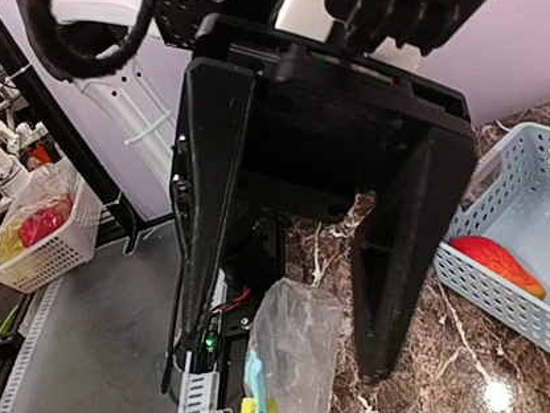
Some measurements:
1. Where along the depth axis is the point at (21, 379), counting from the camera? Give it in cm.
62.4 cm
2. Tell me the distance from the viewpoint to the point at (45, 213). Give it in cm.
74.1 cm
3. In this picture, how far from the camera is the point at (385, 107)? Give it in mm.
137 mm
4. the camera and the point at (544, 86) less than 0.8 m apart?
Yes
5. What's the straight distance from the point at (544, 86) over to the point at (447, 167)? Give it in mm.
652 mm
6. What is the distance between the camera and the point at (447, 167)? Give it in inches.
5.3 in
